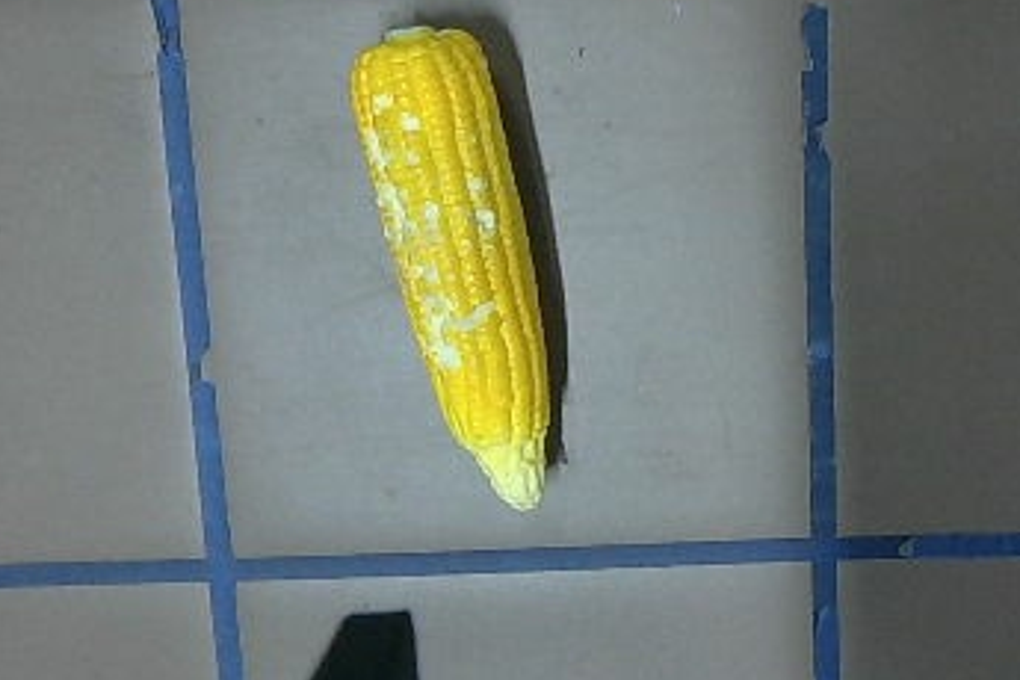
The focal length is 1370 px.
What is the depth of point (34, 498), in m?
0.537
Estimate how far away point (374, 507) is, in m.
0.539
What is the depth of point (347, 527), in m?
0.541
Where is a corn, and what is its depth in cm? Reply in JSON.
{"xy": [424, 84], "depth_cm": 46.4}
